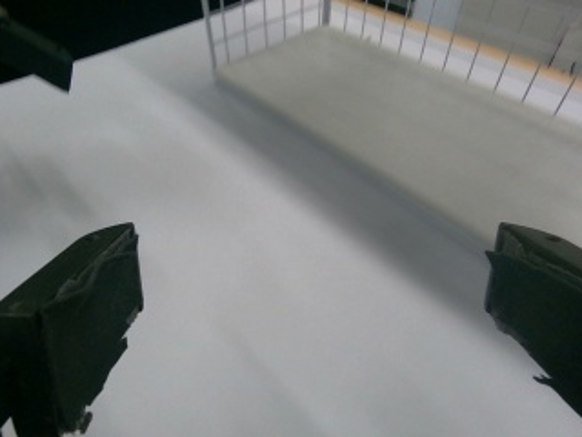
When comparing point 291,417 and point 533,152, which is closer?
point 291,417

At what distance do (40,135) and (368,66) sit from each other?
30.5 centimetres

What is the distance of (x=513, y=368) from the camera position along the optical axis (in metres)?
0.20

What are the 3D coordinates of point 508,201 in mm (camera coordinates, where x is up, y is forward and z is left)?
(11, 257, -139)

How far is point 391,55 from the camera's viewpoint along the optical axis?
39.5 centimetres

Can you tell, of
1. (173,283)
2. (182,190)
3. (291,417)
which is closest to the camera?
(291,417)

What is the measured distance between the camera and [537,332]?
0.08 m

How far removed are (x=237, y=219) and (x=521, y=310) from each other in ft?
0.69

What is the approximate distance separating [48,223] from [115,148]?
85 mm

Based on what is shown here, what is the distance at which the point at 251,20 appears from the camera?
18.97 inches

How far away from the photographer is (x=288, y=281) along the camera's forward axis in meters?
0.24

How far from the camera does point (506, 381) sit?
7.72 inches

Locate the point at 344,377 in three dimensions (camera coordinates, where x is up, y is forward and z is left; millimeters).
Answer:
(-80, 199, -27)

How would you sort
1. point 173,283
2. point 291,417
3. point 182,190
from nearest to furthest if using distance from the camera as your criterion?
point 291,417
point 173,283
point 182,190

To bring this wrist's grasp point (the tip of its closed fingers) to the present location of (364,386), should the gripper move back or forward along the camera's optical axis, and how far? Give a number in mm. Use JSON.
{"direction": "forward", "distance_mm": 83}

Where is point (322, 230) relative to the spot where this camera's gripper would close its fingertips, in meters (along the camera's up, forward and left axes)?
(-0.001, 0.151, -0.015)

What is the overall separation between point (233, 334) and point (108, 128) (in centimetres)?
23.1

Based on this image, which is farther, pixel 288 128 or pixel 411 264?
pixel 288 128

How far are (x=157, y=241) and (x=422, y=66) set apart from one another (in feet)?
0.96

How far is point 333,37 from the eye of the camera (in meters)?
0.43

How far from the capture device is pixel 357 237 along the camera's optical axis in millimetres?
258

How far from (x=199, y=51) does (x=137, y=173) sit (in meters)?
0.20

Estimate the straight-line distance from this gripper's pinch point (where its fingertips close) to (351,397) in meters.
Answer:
0.12

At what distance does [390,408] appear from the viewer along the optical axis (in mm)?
189

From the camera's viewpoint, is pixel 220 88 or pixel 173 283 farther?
pixel 220 88

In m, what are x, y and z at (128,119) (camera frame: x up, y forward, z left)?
(0.090, 0.352, 0.147)

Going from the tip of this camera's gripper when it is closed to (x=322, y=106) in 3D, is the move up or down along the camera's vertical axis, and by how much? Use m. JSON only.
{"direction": "up", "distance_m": 0.102}
